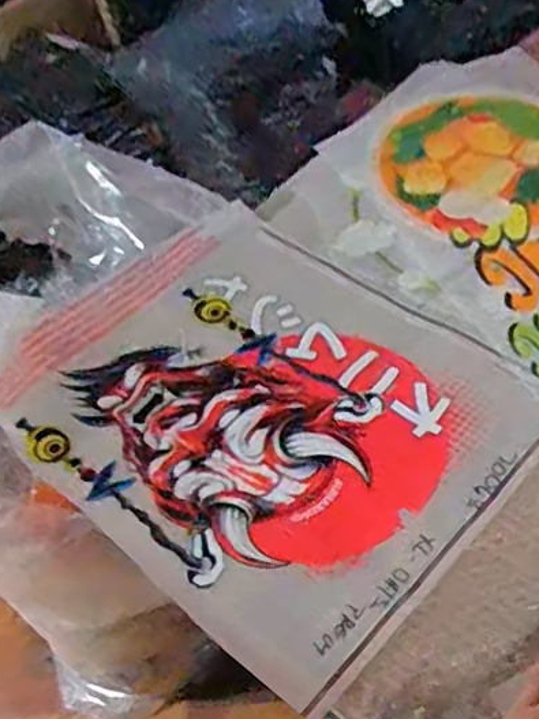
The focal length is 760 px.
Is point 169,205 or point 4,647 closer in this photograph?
point 169,205

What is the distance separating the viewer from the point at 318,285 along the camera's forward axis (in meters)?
0.761

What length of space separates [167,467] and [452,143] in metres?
0.472

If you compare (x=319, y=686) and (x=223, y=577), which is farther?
(x=223, y=577)

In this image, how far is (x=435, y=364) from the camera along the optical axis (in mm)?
675

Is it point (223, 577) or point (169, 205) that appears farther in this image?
point (169, 205)

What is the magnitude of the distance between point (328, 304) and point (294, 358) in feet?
0.231

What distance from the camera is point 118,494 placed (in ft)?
2.070

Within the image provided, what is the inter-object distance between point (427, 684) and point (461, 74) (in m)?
0.707

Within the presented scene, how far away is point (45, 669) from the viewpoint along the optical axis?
1241 millimetres

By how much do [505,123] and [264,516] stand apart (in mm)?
520

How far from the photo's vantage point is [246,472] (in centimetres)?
62.5

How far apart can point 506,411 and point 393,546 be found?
0.155 metres

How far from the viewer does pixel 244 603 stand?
0.548 m

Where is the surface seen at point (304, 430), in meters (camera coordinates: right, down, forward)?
(0.030, 0.061, 0.645)

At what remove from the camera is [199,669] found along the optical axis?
1128 mm

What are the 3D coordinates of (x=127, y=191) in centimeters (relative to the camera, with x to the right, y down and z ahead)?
(-14.6, -16.5, 92.8)

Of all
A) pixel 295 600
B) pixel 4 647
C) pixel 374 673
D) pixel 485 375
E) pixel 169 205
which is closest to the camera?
pixel 374 673

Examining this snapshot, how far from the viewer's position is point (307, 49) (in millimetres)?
1980

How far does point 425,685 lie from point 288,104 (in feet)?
5.583

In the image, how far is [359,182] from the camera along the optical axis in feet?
2.790

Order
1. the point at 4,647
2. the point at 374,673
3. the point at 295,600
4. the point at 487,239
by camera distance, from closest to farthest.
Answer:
the point at 374,673, the point at 295,600, the point at 487,239, the point at 4,647

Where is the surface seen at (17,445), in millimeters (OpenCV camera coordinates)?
(-211, 78, 682)
